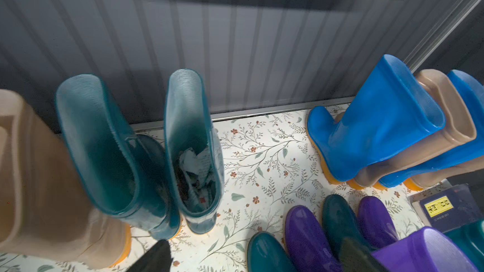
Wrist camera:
For a narrow frame that holds only half the photo, right or left, which half should go in so the purple boot at column 318, row 267 is excluded?
=> left
Hit the tall beige rubber boot at column 44, row 220 from its right side, as seen in the image: would it move toward the picture's middle?
=> no
If the camera photo were rotated 180 degrees, which side of the tall beige rubber boot at column 44, row 220 would the purple boot at column 318, row 267 appear on: right or left?
=> left
